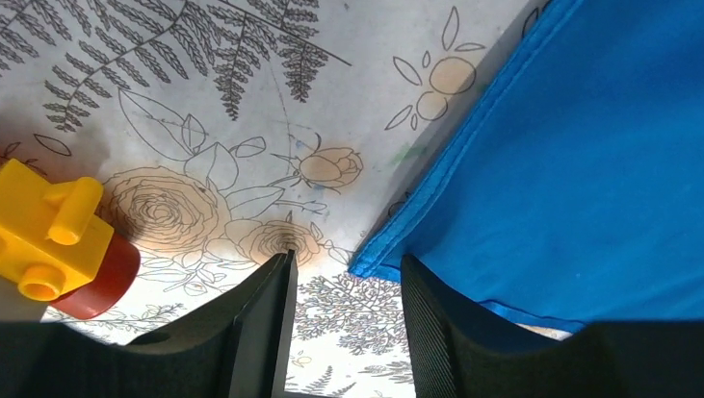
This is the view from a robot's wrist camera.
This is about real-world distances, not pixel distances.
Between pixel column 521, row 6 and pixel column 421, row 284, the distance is 7.2 centimetres.
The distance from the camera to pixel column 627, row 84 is 11.7 centimetres.
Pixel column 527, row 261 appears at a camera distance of 17.2 centimetres.
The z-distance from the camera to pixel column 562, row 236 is 16.3 centimetres.
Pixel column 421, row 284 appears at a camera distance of 10.1 centimetres.
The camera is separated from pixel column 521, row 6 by 10.0 centimetres.
